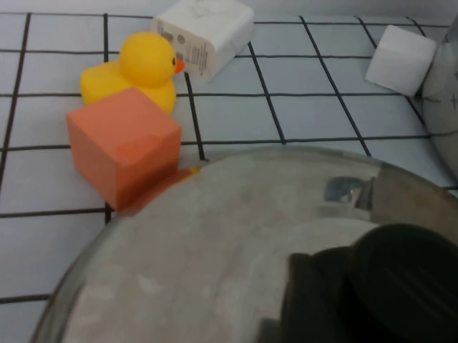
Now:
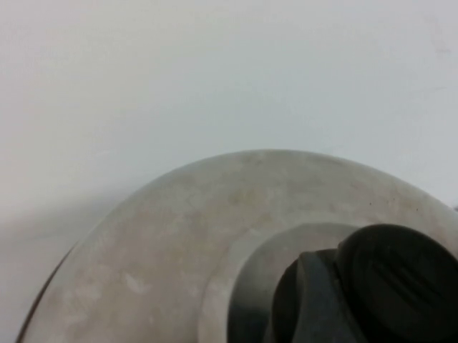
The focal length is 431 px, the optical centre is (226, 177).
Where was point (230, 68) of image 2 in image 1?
out of view
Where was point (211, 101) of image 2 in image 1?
out of view
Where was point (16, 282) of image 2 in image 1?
out of view
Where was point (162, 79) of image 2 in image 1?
out of view
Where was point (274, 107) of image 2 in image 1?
out of view
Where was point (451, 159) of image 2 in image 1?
out of view
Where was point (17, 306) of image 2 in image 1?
out of view
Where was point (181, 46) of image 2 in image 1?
out of view
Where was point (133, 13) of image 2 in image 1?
out of view
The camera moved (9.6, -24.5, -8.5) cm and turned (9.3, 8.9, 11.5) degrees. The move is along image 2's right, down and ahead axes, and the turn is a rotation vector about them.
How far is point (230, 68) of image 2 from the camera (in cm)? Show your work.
Match in image 1: out of view, so can't triangulate
Estimated depth ≈ 34.5 cm
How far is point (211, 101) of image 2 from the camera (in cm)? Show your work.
Match in image 1: out of view, so can't triangulate
Estimated depth ≈ 35.6 cm
